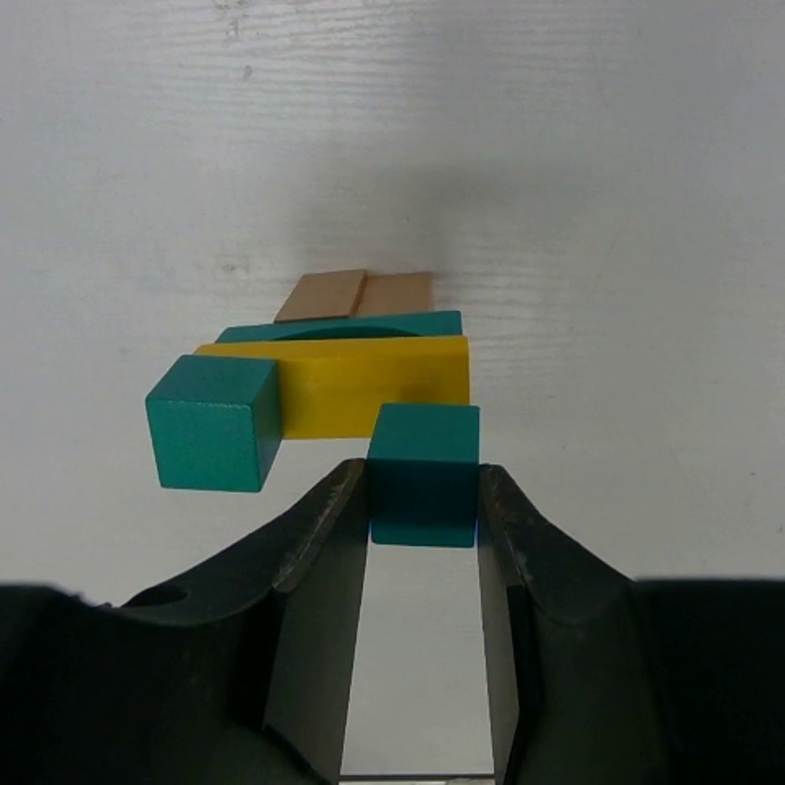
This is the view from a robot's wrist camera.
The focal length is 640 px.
[request] How wide does the teal cube measure? Roughly is fine. Say it as you would aloud.
[reply] three centimetres
[request] Along the viewing direction, how far away is the yellow bar? Roughly is fine. Say it as you would aloud.
[reply] seventeen centimetres
